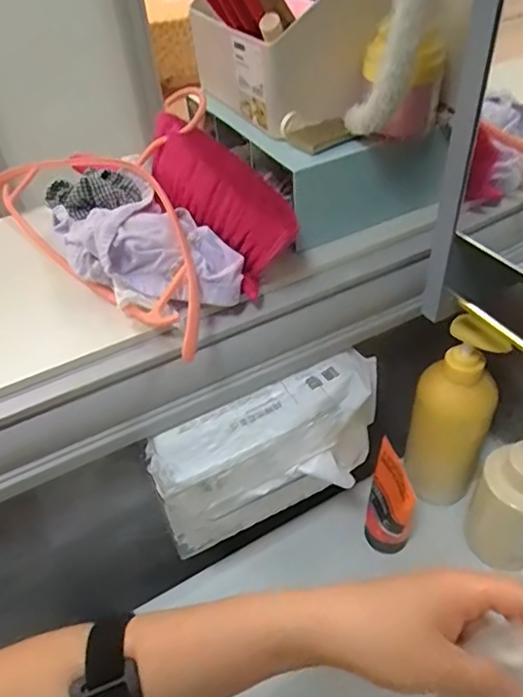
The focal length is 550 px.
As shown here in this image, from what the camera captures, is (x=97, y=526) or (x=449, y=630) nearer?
(x=449, y=630)

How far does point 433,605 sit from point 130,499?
36.3 cm

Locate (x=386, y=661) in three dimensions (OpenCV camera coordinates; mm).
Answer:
(66, 166, 290)

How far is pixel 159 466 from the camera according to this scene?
0.446 m

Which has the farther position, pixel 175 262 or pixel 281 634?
pixel 175 262

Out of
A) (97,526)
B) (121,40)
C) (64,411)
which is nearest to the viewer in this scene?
(64,411)

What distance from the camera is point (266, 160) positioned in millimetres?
491

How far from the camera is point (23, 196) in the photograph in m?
0.585

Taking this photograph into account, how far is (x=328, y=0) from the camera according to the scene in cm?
40.8

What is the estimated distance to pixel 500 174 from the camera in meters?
0.503

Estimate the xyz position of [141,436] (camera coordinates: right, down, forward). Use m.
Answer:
(-0.100, 0.073, 0.455)

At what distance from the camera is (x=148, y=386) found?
0.437 m

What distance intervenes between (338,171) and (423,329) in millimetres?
205

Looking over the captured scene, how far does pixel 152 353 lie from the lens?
1.408 ft

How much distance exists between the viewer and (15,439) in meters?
0.405

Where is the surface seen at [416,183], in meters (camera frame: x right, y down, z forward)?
(0.140, -0.149, 0.493)

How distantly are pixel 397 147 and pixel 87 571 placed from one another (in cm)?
52.5

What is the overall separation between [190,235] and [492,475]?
1.173ft

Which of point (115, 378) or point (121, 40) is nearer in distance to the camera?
point (115, 378)

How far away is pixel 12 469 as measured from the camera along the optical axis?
41.6 centimetres

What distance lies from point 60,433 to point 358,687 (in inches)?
16.38

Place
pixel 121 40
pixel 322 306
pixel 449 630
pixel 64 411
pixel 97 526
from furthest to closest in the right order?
pixel 121 40
pixel 97 526
pixel 322 306
pixel 64 411
pixel 449 630

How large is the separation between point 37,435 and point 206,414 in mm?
138
